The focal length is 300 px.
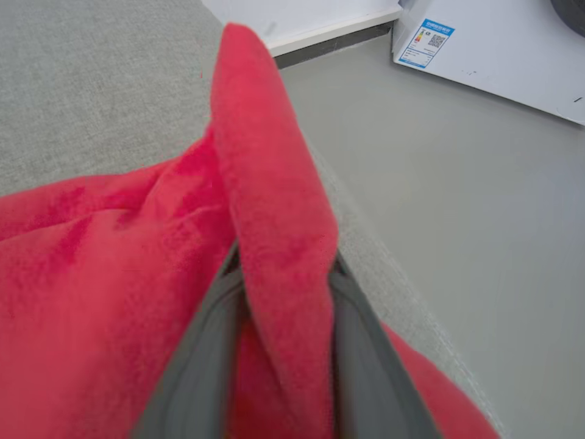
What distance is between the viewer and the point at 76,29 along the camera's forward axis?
0.581ft

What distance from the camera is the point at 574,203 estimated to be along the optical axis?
584 millimetres

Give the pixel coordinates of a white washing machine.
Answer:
(499, 55)

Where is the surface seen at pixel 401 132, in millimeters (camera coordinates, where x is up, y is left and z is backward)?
(164, -204, -567)

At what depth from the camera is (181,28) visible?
8.17 inches

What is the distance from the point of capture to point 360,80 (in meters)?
0.61

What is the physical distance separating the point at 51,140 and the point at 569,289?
71.2cm

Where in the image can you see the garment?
[43, 275]

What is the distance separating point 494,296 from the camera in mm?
476

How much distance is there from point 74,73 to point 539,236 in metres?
0.69

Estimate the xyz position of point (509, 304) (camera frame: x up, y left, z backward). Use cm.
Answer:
(-13.3, -33.9, -47.5)

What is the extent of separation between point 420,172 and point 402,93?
0.616 ft

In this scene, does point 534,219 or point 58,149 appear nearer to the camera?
point 58,149

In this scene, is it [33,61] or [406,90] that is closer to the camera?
[33,61]

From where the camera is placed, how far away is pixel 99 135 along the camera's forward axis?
0.489ft

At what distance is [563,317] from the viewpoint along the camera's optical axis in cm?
48.4

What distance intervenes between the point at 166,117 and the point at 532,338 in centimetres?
57.8

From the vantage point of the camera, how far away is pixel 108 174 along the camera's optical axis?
14.2 cm

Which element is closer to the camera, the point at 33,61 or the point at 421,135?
the point at 33,61
